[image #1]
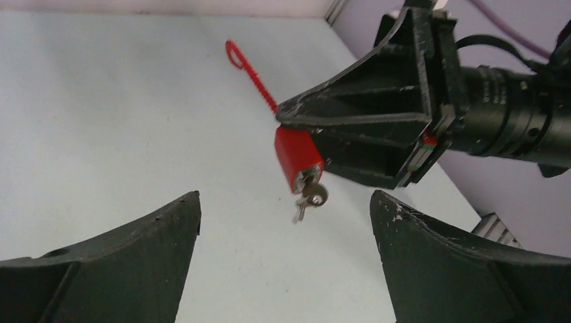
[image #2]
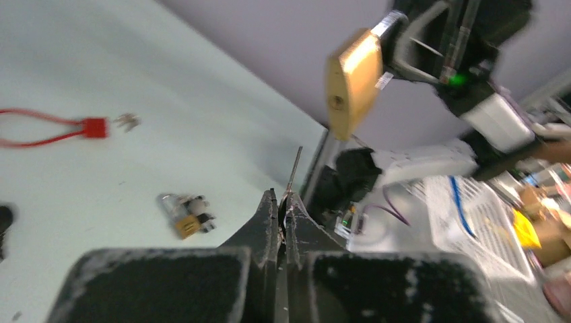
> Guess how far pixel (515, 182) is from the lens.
About 48.2in from the camera.
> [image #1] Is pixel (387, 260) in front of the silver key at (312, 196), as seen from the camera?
Yes.
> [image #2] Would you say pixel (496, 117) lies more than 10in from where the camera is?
Yes.
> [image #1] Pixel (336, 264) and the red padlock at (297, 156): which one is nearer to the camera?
The red padlock at (297, 156) is closer.
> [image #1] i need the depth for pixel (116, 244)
3.2in or so.
